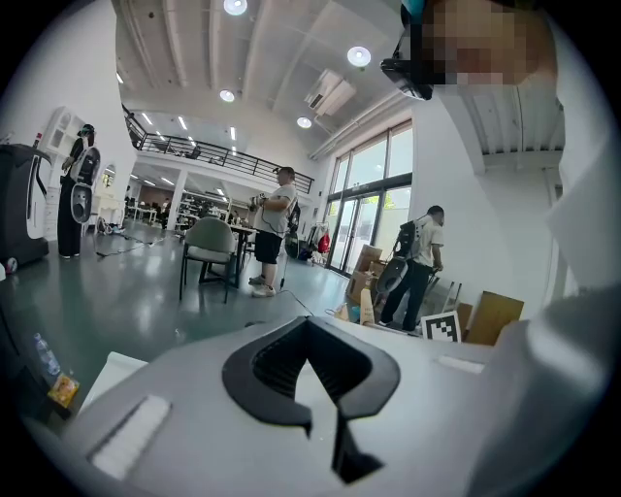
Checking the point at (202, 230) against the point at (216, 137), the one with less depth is the point at (202, 230).
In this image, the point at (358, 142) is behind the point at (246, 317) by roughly 308 centimeters.
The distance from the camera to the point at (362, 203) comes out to 400 centimeters.
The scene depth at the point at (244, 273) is 240 centimeters.
